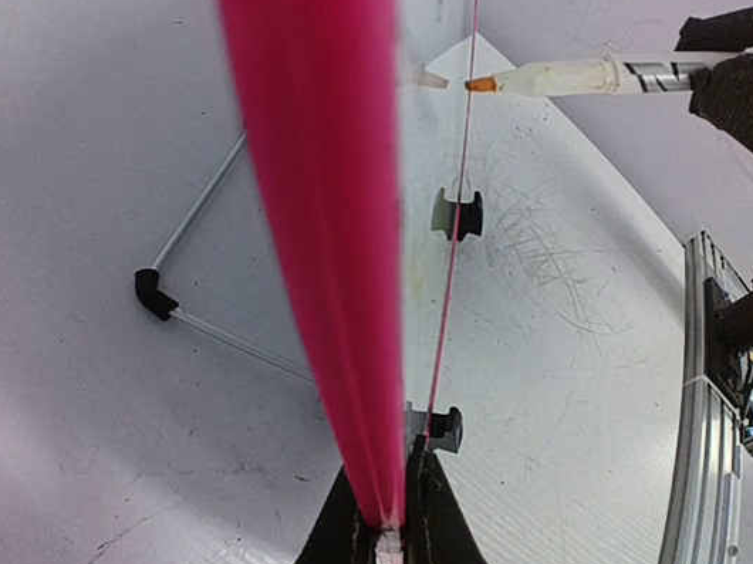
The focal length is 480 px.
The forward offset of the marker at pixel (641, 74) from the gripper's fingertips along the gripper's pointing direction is two inches.
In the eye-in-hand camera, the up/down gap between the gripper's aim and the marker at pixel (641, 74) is three inches up.
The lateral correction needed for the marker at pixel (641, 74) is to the right.
